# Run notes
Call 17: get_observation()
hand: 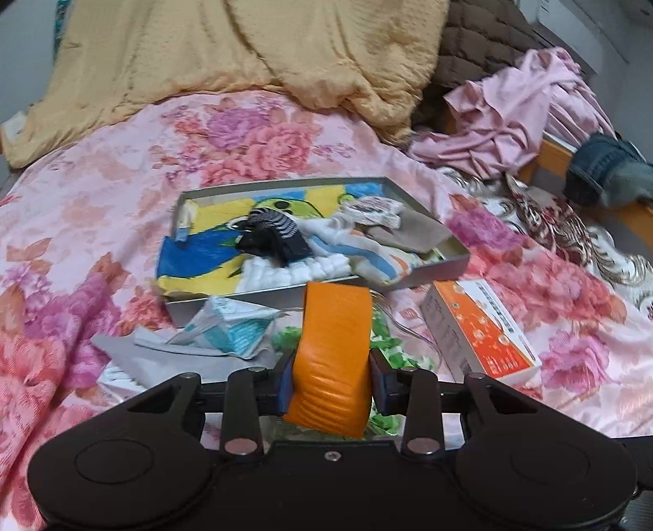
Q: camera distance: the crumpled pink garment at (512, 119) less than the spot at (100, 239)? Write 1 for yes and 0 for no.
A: 0
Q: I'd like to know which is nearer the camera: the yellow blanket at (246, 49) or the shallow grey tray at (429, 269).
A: Closer: the shallow grey tray
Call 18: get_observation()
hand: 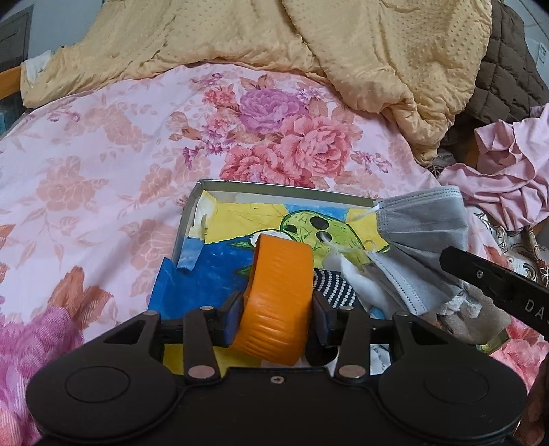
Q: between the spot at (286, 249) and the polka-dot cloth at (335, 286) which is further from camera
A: I'd go with the polka-dot cloth at (335, 286).
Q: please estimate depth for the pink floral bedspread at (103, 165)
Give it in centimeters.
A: Estimated at 25.4 centimetres.
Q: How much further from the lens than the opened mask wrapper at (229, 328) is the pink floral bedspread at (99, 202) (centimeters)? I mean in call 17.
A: Depth difference is 12.8 centimetres.
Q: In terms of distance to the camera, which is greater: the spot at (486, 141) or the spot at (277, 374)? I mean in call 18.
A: The more distant is the spot at (486, 141).
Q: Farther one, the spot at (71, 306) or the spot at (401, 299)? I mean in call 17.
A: The spot at (401, 299) is further.
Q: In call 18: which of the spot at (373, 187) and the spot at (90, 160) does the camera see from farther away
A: The spot at (373, 187) sits farther back.
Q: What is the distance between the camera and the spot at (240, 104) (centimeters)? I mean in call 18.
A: Looks like 42.4 centimetres.
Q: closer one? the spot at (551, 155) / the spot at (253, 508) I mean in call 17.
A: Going with the spot at (253, 508).
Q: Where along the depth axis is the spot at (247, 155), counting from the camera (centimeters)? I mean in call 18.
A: The spot at (247, 155) sits about 39.7 centimetres away.
